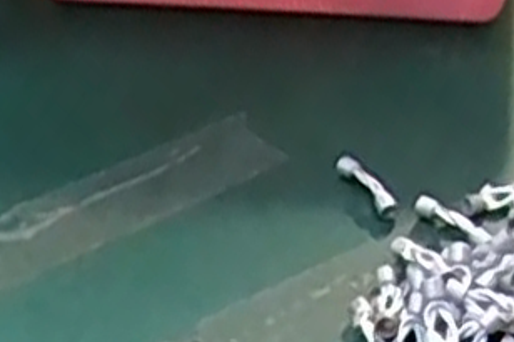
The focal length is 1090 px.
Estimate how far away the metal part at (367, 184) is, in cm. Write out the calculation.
Endpoints: (339, 156), (394, 215)
True span ≈ 3.5 cm
Apparent span = √((394 − 339)² + (215 − 156)²) = 81 px
Distance from the camera = focal length × true span ÷ apparent span = 1090 × 3.5 ÷ 81 = 47.1 cm
